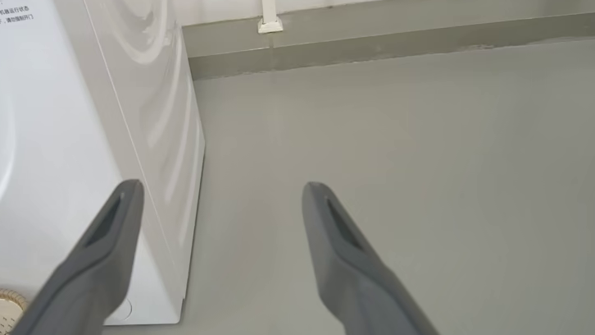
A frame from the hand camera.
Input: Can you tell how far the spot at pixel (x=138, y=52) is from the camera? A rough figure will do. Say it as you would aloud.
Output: forty-two centimetres
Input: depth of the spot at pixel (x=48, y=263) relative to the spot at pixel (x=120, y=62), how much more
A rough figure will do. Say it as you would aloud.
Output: six centimetres
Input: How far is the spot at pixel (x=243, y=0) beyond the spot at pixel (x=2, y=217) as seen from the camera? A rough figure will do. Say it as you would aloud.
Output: seventy-five centimetres
